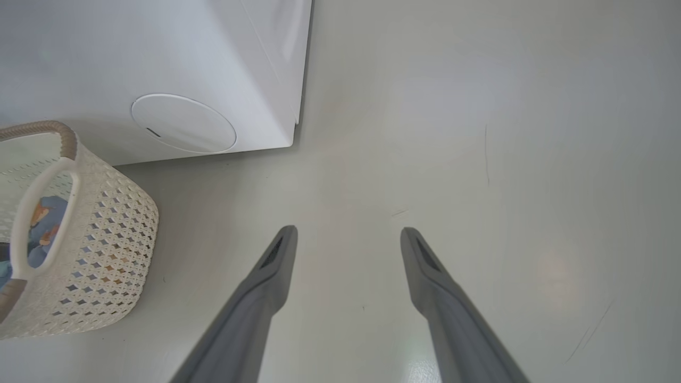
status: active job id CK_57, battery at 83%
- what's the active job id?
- the active job id is CK_57.
- Which one is less deep in the scene, the spot at pixel (356, 135) or the spot at pixel (480, 251)?
- The spot at pixel (480, 251).
- I'd like the distance from the camera to the round service cap @ (183, 123). In inches, please.
- About 11.6 inches.
- At what distance from the camera does the spot at pixel (517, 179) appear? In inches, please.
- About 11.3 inches.
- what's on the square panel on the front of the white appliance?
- the panel is round, not square
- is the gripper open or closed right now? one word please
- open
- Give the depth of the spot at pixel (206, 75) relative to the camera. In inches, please.
- About 9.2 inches.
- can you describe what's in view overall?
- two dark gripper fingers reach in from the bottom over a smooth, pale grey floor with a few thin scratches. on the left there's a cream woven-look basket with some blue and orange stuff inside. behind it, at the top left, is the lower part of a white appliance with a round panel on it.
